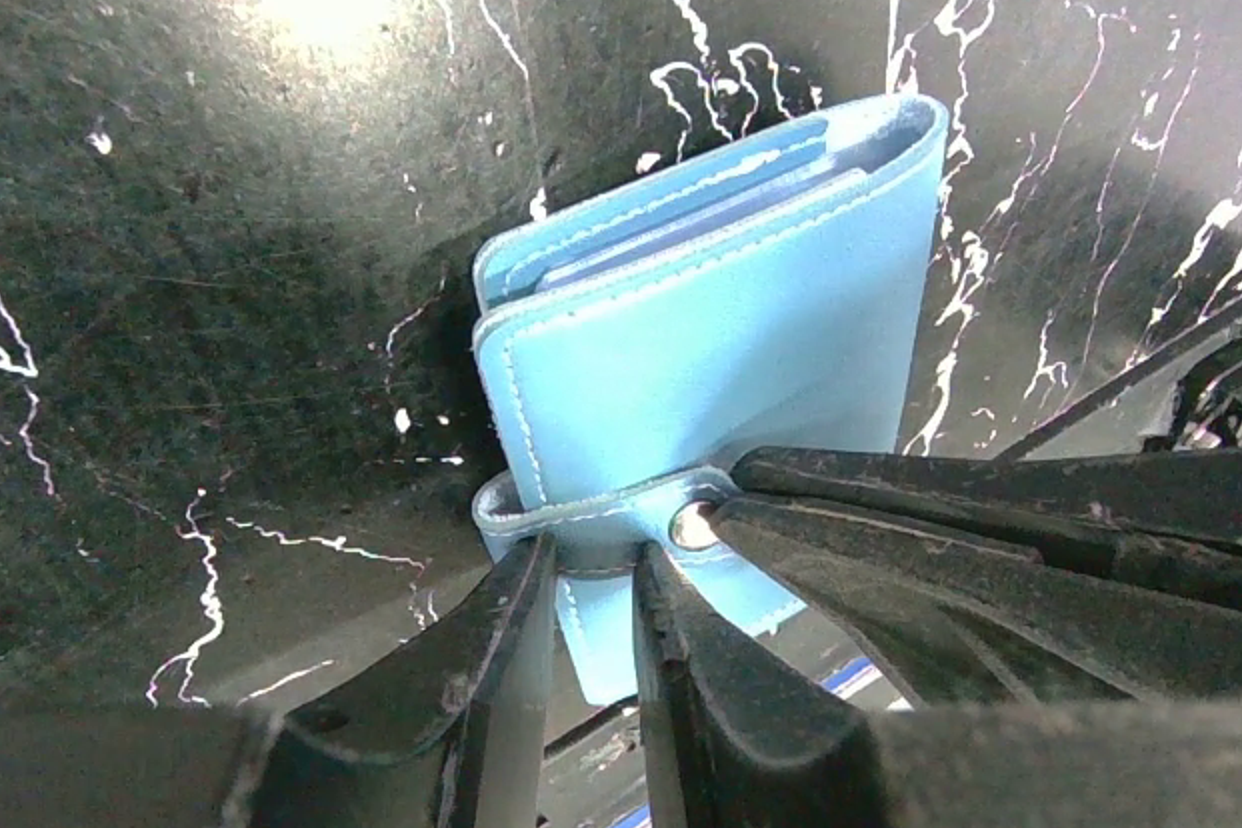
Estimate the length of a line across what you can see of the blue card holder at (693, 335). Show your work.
True size: about 7.6 cm
Opposite edges: (474, 501), (916, 325)
Size in pixels = sqrt((916 - 474)^2 + (501 - 325)^2) = 476 px
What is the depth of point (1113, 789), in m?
0.032
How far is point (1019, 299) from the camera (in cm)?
20.6
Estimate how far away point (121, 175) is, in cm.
8.6
